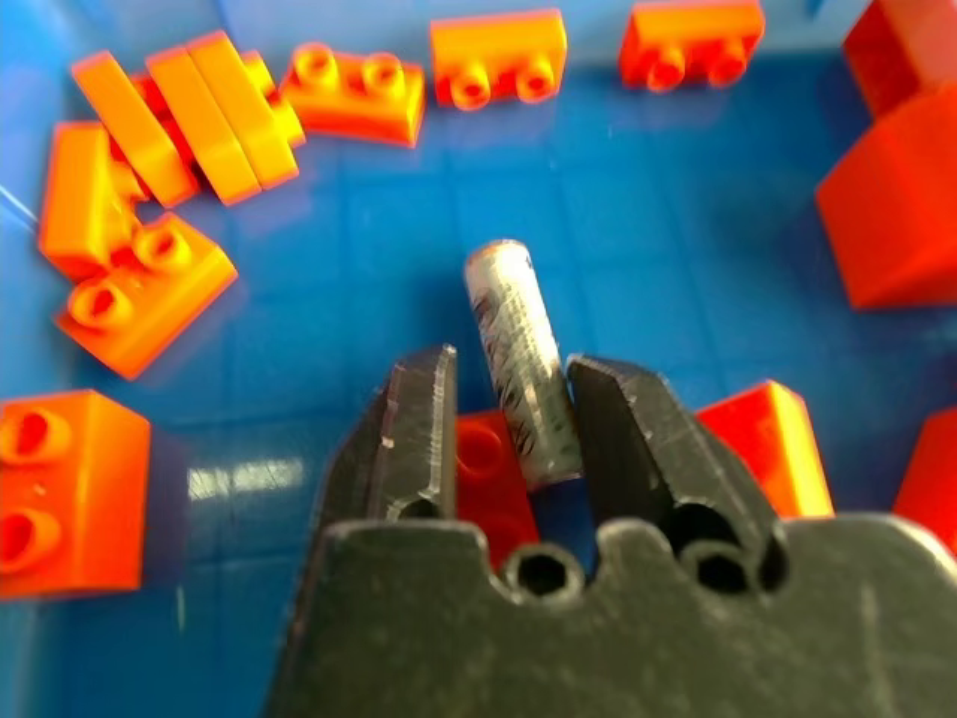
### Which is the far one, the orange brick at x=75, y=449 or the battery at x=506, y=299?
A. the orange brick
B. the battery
B

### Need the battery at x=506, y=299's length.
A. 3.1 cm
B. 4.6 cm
B

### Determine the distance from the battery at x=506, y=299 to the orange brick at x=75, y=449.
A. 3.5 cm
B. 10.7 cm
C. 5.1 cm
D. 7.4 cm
D

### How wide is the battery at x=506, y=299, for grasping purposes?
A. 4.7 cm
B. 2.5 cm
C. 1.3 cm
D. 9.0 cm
C

